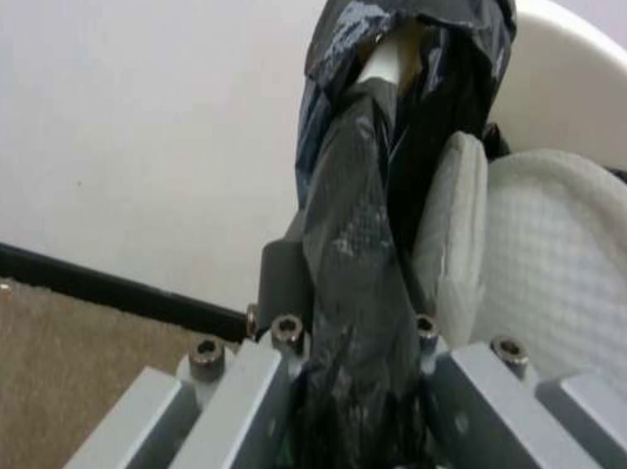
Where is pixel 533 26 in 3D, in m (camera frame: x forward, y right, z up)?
(0.178, 0.094, 0.067)

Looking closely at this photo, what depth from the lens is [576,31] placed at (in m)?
0.182

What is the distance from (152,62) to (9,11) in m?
0.159

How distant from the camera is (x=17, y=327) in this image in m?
0.570

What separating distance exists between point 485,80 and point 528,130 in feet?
0.286

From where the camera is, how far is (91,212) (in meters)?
0.576

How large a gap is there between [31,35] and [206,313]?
0.393 m

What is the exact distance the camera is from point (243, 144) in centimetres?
55.6

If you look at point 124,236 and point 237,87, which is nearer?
point 237,87

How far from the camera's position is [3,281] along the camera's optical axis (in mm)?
598

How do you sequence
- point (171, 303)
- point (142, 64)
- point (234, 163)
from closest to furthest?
point (142, 64)
point (234, 163)
point (171, 303)

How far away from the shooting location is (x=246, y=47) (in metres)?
0.495

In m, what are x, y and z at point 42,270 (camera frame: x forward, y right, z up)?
(0.606, -0.425, -0.043)

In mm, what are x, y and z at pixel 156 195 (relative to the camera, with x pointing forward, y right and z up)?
(575, -228, 43)

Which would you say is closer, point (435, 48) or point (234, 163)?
point (435, 48)

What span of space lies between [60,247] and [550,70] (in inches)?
25.49

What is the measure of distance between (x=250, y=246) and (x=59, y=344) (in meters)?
0.308

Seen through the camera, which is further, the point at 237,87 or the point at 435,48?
the point at 237,87

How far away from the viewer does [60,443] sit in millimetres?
510

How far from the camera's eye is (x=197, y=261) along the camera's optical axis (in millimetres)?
642

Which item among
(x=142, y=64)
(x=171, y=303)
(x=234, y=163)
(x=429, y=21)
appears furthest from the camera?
(x=171, y=303)

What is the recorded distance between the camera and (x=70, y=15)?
0.449 meters
